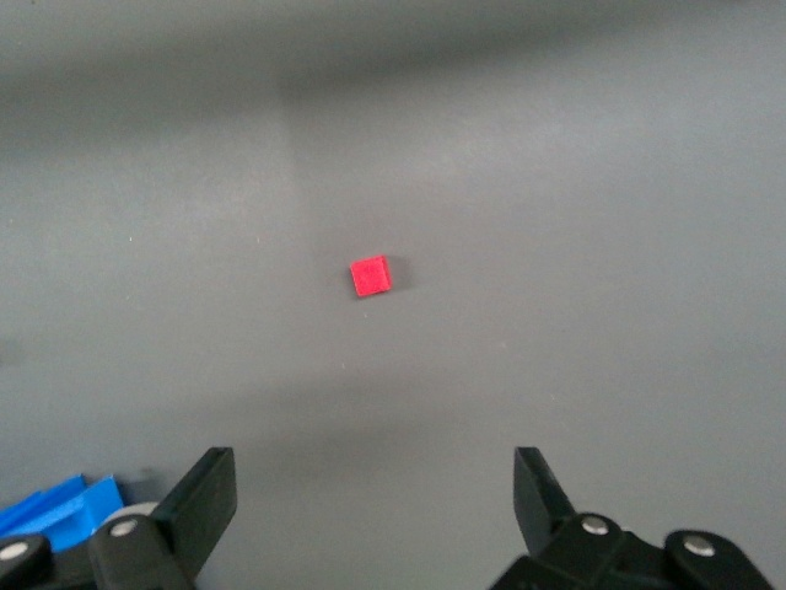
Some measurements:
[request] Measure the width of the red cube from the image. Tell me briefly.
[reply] Something like 4.0 centimetres.
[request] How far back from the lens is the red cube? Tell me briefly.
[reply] Roughly 52.7 centimetres from the viewpoint.
